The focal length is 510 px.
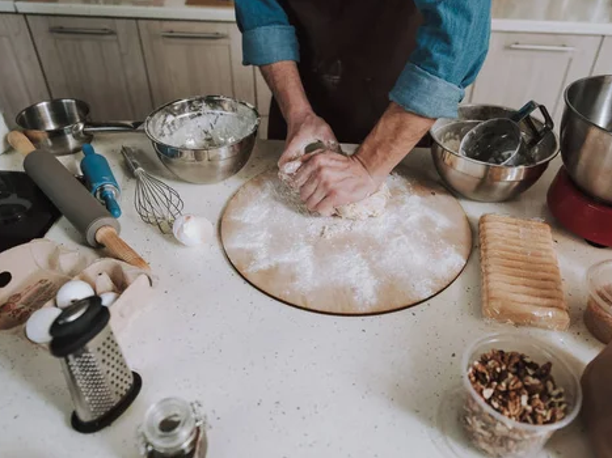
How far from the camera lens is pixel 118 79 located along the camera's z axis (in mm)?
2235

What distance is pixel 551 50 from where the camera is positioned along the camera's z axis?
1.91 meters

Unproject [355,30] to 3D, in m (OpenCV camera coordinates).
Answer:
(0.12, -0.47, 1.20)

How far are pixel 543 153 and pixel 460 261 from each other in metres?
0.34

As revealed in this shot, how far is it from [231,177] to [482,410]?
701 mm

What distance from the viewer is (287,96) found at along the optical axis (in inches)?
44.0

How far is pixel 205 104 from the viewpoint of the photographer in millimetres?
1151

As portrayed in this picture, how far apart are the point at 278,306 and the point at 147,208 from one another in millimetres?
374

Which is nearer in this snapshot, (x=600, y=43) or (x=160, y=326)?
(x=160, y=326)

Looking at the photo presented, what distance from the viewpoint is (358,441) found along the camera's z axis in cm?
63

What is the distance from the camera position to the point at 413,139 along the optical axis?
0.94 meters

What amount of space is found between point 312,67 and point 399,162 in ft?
1.26

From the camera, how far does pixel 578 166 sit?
0.85 metres

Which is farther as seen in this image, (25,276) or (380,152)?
(380,152)

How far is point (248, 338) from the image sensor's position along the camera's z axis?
75cm

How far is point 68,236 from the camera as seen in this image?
94 cm

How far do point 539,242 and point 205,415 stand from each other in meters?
0.60

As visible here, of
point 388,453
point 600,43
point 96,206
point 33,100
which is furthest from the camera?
point 33,100

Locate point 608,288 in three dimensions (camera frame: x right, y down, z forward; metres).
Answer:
(0.45, 0.09, 0.74)

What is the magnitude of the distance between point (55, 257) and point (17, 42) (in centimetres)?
172

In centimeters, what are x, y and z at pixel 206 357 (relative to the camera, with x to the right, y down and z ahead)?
(-14, 18, 72)

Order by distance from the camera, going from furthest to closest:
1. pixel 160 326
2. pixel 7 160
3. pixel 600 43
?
pixel 600 43 → pixel 7 160 → pixel 160 326
